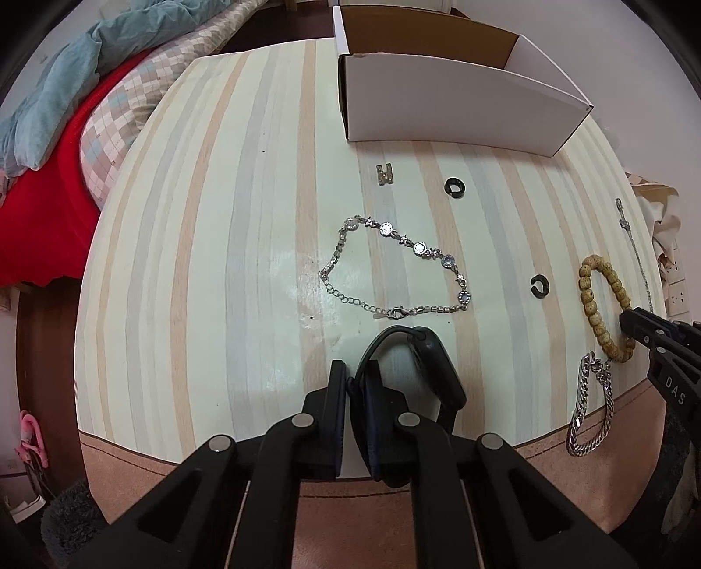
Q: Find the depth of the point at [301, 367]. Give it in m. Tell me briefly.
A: Around 0.131 m.
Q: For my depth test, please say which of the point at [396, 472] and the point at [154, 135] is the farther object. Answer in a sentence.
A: The point at [154, 135] is farther.
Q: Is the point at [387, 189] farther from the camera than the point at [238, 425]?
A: Yes.
